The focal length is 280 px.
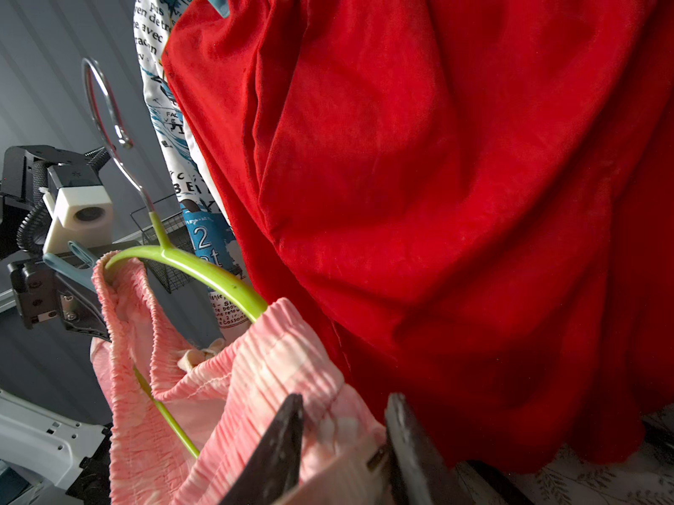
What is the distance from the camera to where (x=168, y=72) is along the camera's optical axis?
215mm

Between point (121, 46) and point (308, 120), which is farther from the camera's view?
point (121, 46)

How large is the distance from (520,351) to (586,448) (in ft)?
0.532

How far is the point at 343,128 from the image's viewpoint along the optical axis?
0.609 ft

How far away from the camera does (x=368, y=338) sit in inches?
9.98

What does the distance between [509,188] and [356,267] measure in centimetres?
11.8

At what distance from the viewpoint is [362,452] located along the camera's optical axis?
76 millimetres

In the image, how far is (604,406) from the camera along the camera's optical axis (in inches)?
10.63

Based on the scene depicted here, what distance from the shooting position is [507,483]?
0.325 metres

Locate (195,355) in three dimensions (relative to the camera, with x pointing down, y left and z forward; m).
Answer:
(0.070, 0.102, 0.212)

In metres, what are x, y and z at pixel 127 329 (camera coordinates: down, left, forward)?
(0.058, 0.171, 0.239)

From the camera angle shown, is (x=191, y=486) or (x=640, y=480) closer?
(x=191, y=486)

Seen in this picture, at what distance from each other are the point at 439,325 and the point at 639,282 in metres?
0.175

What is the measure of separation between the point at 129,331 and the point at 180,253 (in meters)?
0.134

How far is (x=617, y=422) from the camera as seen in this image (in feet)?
0.892

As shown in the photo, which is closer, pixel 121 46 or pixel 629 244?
pixel 629 244

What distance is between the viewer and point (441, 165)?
193 mm

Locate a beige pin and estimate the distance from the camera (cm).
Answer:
(341, 477), 7.1 cm
